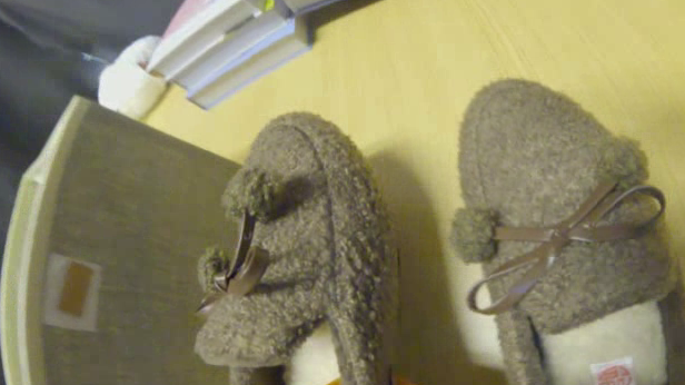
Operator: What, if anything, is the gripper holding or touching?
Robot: Unclear; orange tips near the left slipper
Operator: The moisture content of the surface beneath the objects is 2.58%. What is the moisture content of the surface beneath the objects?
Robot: 2.58%
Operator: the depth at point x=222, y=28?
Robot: 33.4 cm
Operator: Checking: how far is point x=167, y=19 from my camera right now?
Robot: 70.3 cm
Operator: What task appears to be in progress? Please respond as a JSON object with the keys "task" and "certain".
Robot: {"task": "handling a pair of slippers, possibly to place them in the box", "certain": false}
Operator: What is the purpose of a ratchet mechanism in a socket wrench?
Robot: It allows the handle to swing back without turning the fastener in reverse.
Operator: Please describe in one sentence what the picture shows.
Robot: The picture shows a pair of fuzzy brown slippers with pom-poms and bows on a light yellow surface, beside a grey fabric-like box, with a stack of book-like objects and a white rounded object behind.
